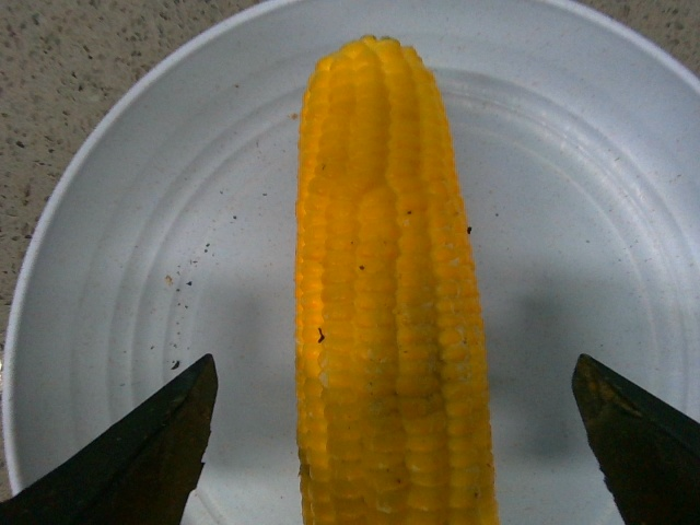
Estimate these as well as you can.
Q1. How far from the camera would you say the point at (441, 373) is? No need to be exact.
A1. It's about 88 millimeters away.

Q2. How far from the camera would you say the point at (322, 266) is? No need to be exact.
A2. It's about 94 millimeters away.

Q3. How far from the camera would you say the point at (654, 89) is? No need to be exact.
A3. It's about 121 millimeters away.

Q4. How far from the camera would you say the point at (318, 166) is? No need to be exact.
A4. It's about 99 millimeters away.

